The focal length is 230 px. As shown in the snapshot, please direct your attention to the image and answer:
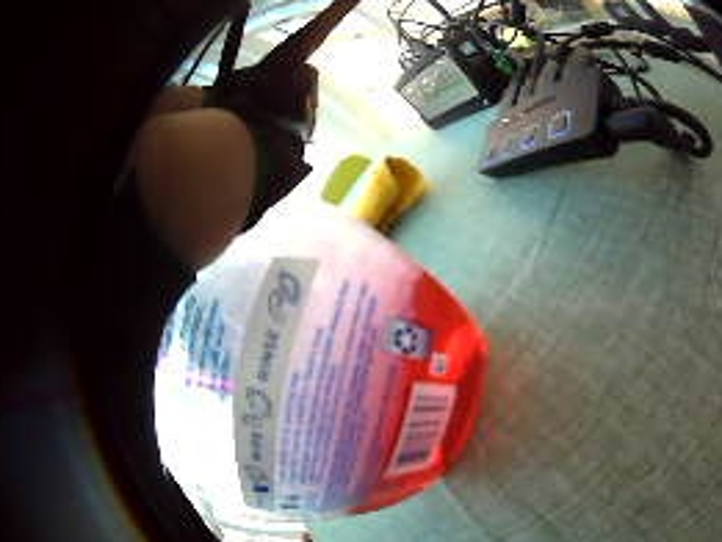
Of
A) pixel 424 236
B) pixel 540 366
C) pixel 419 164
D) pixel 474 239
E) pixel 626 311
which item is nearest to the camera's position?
pixel 626 311

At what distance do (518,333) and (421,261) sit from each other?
0.299 feet

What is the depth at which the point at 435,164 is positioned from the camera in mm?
217

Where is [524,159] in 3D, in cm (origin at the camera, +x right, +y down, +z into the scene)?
(7.6, -6.1, 8.6)

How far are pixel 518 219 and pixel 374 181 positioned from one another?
14.6cm

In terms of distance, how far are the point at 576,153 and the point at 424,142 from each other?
276 mm

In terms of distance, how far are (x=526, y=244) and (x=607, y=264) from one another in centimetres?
3.8

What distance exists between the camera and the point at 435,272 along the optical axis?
0.132 metres

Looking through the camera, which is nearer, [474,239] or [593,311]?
[593,311]

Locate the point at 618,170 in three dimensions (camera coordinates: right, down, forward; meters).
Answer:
(0.095, -0.047, 0.042)

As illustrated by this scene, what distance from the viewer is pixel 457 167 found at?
0.561ft

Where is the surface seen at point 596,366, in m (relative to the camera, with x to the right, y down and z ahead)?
(0.065, 0.029, 0.036)

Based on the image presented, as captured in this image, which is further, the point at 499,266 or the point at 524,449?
the point at 499,266

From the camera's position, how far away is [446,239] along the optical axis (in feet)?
0.449

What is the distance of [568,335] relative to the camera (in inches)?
1.90

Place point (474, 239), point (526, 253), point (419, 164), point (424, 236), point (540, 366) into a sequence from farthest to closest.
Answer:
1. point (419, 164)
2. point (424, 236)
3. point (474, 239)
4. point (526, 253)
5. point (540, 366)

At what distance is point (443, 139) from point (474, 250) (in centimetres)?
20.1

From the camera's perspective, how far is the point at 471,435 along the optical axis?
6.6cm

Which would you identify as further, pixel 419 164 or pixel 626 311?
pixel 419 164

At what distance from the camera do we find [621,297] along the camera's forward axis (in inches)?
1.36

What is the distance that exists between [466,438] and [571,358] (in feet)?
0.169

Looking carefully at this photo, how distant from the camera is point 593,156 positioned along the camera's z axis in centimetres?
5.3

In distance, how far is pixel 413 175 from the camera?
0.717 ft
